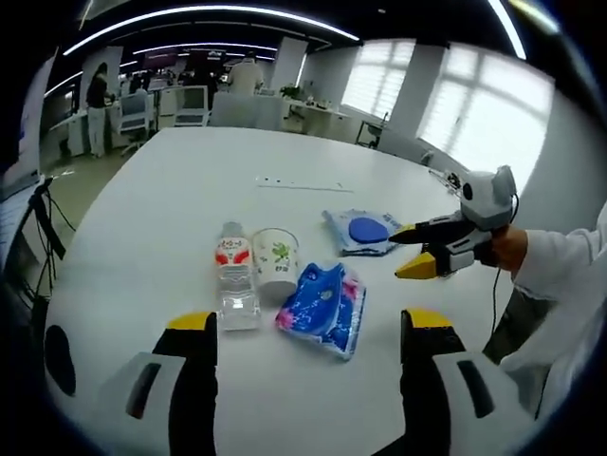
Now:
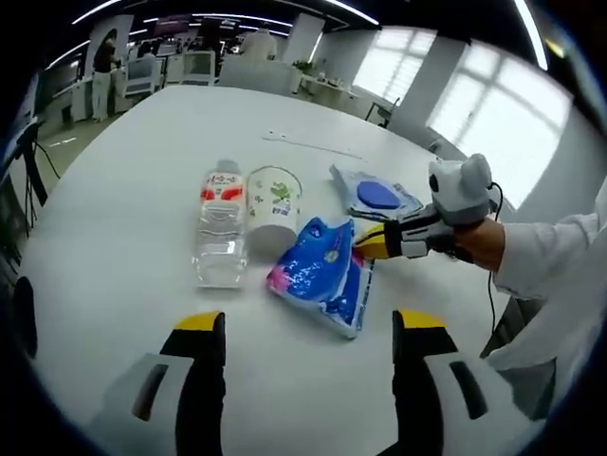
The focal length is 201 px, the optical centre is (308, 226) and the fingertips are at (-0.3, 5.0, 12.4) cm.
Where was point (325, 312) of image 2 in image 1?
[321, 343]
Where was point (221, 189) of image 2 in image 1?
[232, 254]
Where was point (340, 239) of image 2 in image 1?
[333, 280]
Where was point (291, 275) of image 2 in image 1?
[295, 315]
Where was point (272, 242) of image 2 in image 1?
[277, 293]
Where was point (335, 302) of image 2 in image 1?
[330, 333]
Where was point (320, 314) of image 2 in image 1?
[318, 344]
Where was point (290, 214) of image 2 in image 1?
[290, 269]
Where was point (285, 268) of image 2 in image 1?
[289, 309]
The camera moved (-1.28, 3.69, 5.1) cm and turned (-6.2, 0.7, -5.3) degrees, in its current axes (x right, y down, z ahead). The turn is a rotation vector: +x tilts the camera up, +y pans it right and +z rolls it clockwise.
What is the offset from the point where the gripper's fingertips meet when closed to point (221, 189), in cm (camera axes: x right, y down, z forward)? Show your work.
Same point in image 1: (232, 254)
Lens distortion: too large to triangulate
Depth ≈ 18.7 cm
Right of the camera ≈ -8.9 cm
Down from the camera ≈ -3.7 cm
Offset = (right, down, depth) − fingertips = (-8.9, -3.7, 18.7) − (-0.3, 5.0, 12.4) = (-8.6, -8.7, 6.3) cm
Between the fingers? no
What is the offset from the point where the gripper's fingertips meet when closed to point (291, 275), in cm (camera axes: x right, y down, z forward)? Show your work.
Same point in image 1: (295, 315)
Lens distortion: too large to triangulate
Depth ≈ 20.1 cm
Right of the camera ≈ -1.8 cm
Down from the camera ≈ 5.1 cm
Offset = (right, down, depth) − fingertips = (-1.8, 5.1, 20.1) − (-0.3, 5.0, 12.4) = (-1.5, 0.1, 7.7) cm
Between the fingers? no
